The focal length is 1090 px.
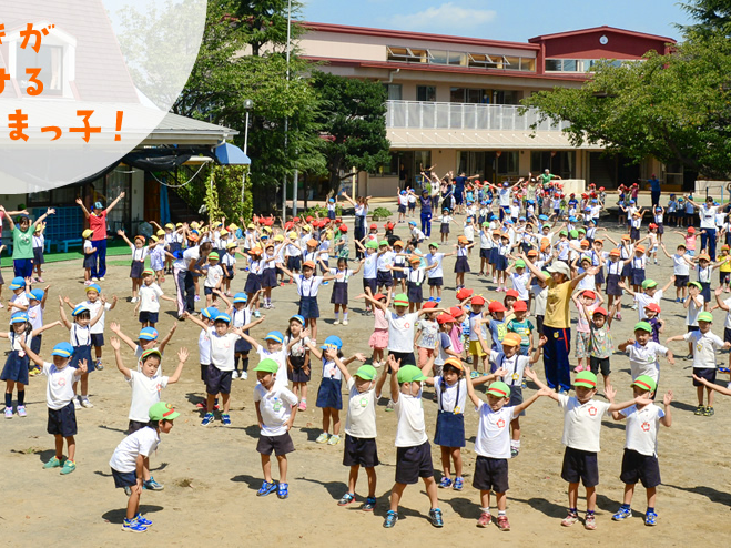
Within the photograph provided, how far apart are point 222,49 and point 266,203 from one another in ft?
23.9

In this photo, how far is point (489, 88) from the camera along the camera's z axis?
5460cm

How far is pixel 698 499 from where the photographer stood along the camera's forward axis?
10.9 m

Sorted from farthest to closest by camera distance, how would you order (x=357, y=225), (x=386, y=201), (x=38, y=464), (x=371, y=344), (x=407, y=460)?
1. (x=386, y=201)
2. (x=357, y=225)
3. (x=371, y=344)
4. (x=38, y=464)
5. (x=407, y=460)

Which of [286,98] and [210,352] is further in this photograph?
[286,98]

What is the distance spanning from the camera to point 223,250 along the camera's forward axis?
21.7m

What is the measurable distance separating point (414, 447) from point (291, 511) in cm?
136

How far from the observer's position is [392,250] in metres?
20.8

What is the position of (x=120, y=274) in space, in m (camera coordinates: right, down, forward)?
(-5.78, 0.01, 25.63)

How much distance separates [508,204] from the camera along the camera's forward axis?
121ft

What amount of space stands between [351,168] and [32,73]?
37.2 m

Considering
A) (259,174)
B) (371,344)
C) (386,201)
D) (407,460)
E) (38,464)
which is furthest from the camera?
(386,201)

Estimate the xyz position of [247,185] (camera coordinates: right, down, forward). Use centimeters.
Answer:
(-373, -279, 3450)

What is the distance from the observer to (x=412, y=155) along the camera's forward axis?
171 feet

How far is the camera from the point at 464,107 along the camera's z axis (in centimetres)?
5156

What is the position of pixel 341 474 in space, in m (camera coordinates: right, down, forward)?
(-0.26, 2.09, 11.43)

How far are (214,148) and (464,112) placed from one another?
2226 centimetres

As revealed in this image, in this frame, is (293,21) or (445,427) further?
(293,21)

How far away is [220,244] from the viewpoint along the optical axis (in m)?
22.1

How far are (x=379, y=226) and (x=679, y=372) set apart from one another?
71.2 feet

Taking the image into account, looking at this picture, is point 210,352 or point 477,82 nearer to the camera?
point 210,352

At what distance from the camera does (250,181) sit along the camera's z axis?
35.5 meters

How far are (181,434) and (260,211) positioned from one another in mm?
27063
